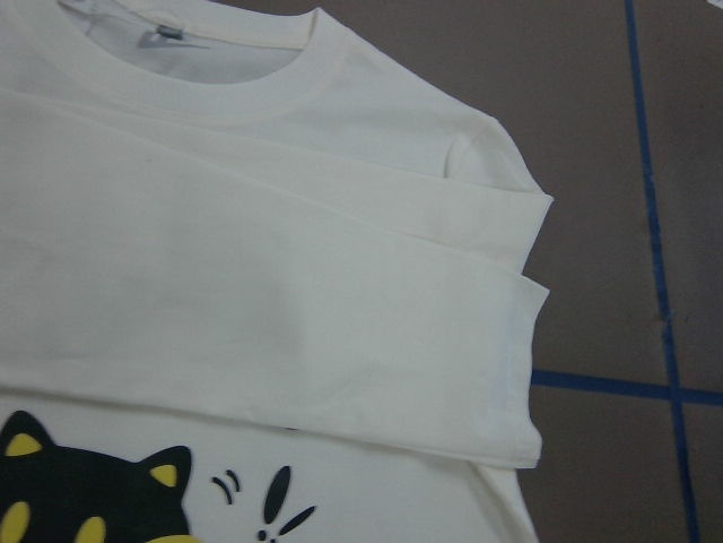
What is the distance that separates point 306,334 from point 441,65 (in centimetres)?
22.0

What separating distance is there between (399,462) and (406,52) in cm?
26.7

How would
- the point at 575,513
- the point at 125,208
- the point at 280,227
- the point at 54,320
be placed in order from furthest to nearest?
1. the point at 575,513
2. the point at 280,227
3. the point at 125,208
4. the point at 54,320

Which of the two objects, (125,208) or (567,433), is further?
(567,433)

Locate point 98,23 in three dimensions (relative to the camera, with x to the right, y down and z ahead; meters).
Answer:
(-0.145, -0.138, 0.288)

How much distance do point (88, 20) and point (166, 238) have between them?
131 mm

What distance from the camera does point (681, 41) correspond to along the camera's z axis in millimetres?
481

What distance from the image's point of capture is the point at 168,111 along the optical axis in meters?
0.290

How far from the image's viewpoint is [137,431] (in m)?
0.240

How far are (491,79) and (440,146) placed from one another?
79 mm

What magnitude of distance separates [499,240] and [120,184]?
22.8 centimetres

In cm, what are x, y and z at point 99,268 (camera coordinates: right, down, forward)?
(-12.5, -0.3, 25.1)

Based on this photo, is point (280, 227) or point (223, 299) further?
point (280, 227)

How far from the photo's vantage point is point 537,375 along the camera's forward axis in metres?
0.331

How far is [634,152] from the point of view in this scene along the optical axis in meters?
0.417

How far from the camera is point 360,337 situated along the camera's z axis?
11.38 inches

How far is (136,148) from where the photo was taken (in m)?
0.279

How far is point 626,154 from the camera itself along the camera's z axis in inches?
16.27

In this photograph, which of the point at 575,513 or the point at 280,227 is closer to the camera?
the point at 280,227

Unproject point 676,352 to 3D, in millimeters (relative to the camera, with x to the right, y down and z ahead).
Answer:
(225, 56, 376)

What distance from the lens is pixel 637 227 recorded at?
39.6 cm

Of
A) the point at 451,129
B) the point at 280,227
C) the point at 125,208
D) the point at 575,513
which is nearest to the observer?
the point at 125,208
